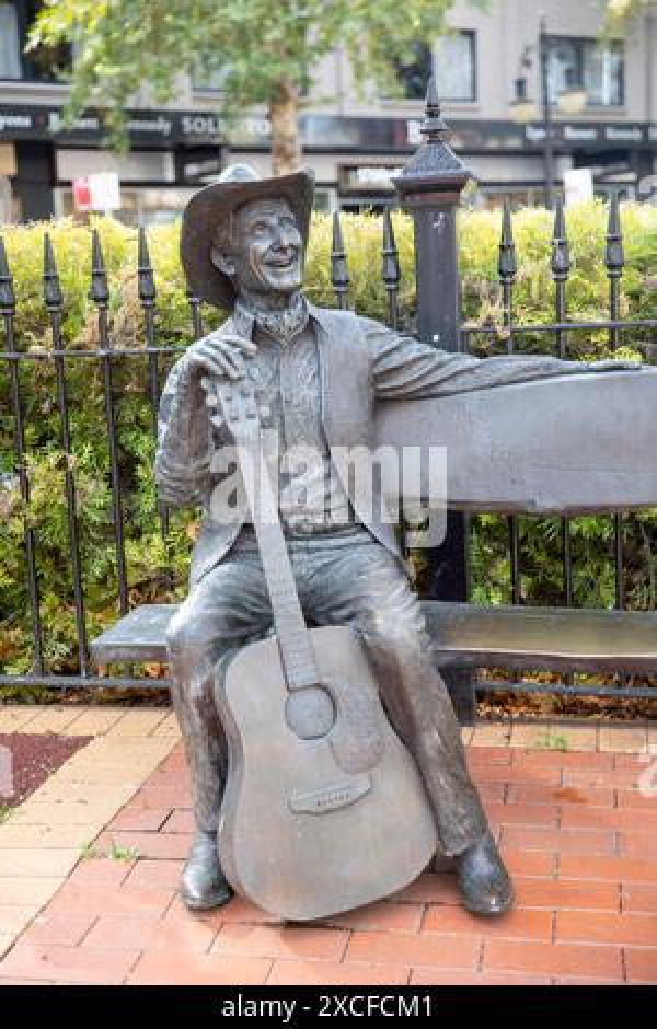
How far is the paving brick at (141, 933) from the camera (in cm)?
305.7
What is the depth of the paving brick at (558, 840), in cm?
350.4
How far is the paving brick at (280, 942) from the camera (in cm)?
299.2
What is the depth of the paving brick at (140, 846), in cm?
357.0
